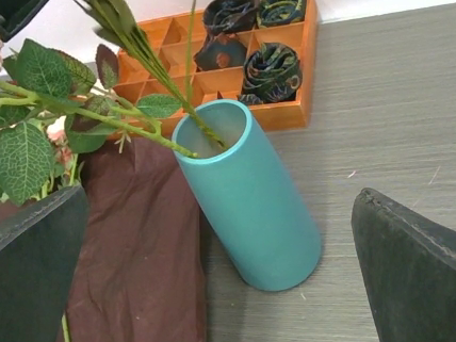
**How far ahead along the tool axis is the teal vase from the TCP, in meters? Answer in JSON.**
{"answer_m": 0.129}

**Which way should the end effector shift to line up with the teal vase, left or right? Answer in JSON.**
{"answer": "right"}

